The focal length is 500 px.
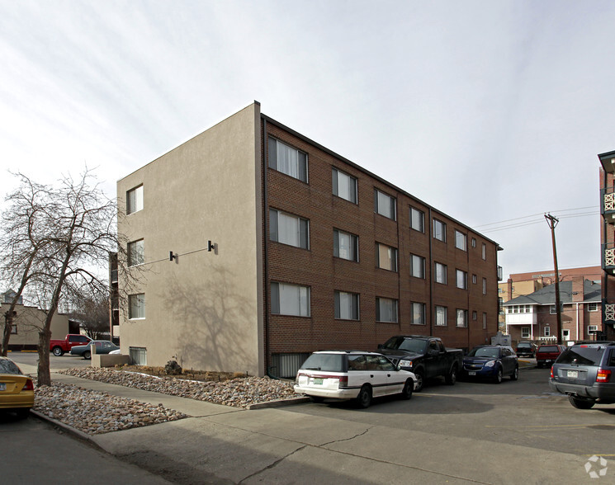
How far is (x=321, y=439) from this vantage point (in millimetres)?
8805

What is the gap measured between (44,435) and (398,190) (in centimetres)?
2174

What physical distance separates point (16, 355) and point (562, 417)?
122 feet

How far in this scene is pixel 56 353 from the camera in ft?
127

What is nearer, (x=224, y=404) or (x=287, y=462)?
(x=287, y=462)

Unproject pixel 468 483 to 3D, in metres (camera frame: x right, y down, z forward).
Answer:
(2.06, 3.09, 6.34)

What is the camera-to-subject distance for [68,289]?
16.8 m

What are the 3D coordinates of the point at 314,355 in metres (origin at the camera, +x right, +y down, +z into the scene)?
(0.20, 2.99, 13.16)

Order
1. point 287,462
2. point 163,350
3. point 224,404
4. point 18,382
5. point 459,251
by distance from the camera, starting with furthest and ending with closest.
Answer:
point 459,251
point 163,350
point 224,404
point 18,382
point 287,462

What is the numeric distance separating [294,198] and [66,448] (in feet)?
41.3

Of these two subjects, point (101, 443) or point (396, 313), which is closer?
point (101, 443)

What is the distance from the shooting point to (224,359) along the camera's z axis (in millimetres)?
17984

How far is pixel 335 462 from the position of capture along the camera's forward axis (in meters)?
7.39

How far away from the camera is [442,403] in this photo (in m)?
13.6

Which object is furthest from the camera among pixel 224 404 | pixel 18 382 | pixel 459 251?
pixel 459 251

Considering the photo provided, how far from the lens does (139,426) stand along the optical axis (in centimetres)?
987

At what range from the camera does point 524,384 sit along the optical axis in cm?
1994

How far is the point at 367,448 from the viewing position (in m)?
8.18

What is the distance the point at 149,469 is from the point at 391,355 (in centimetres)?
1134

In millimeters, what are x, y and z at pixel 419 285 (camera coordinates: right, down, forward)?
(6617, 2554, 29203)

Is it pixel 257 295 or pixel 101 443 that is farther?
pixel 257 295

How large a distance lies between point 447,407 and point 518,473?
6379mm

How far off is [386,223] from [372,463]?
19465 mm
